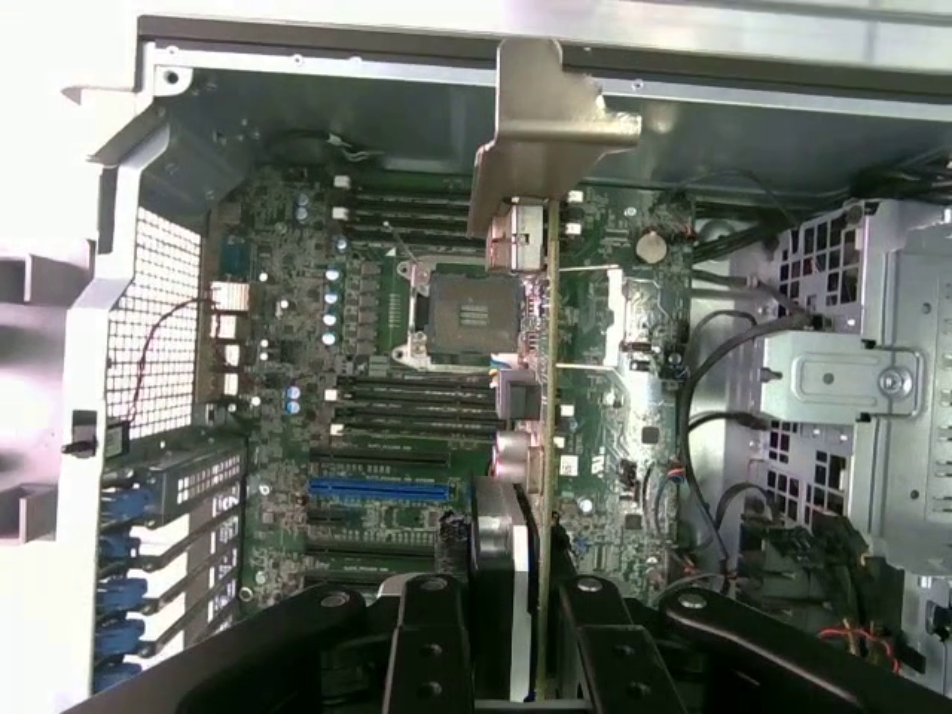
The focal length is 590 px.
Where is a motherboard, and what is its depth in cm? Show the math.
Pixel: (375, 335)
Edges: (223, 390), (677, 381)
Size in pixels = sqrt((677 - 223)^2 + (390 - 381)^2) = 454 px
Real size: about 29.2 cm
Depth = focal length * real size / size in pixels = 590 * 29.2 / 454 = 37.9 cm
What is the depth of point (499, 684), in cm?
11.6
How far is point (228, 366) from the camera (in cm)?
36.6
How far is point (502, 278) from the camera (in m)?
0.380
